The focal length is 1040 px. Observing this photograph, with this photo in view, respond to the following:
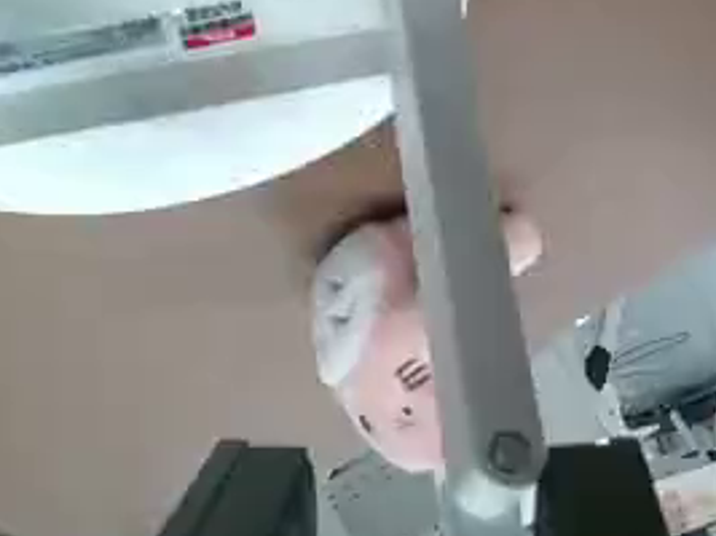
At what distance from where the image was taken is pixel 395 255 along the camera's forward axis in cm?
36.6

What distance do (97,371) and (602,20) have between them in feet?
0.86

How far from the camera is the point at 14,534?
0.68m

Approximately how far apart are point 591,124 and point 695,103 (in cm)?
4.5

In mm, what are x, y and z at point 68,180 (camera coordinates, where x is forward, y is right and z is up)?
(224, -59, 19)

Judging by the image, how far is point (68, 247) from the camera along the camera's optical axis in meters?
0.34

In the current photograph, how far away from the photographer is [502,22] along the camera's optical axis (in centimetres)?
28.5

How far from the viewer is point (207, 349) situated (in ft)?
1.54

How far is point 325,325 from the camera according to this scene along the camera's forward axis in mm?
382

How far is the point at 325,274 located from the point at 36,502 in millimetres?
320

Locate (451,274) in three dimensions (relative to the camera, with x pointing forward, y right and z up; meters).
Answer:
(0.165, 0.015, -0.001)

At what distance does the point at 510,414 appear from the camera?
15.8 cm

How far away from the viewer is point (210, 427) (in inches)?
23.24

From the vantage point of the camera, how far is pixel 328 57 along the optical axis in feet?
0.68

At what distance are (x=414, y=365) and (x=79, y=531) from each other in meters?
0.44

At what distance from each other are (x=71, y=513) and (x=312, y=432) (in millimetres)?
151

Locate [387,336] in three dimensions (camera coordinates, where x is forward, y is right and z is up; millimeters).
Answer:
(360, 11, -23)

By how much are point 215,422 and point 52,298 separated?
22.2 centimetres
